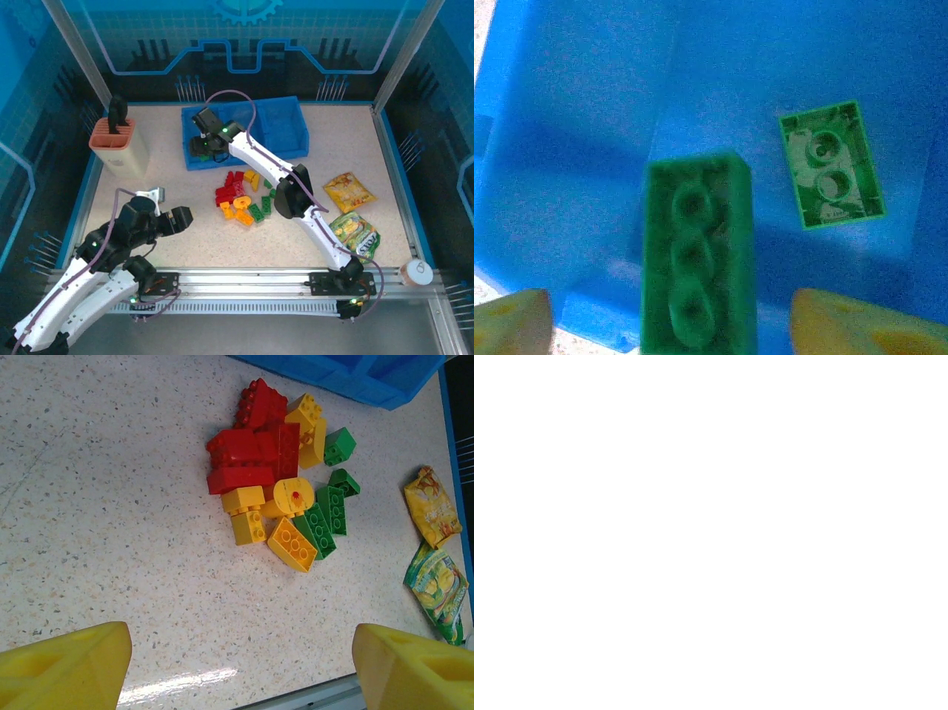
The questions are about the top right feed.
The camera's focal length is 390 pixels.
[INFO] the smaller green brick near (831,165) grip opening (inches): 1.3
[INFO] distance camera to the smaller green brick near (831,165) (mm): 167
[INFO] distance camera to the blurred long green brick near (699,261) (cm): 9.9
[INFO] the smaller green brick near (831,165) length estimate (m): 0.049
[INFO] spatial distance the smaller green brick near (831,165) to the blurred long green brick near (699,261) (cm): 9.6
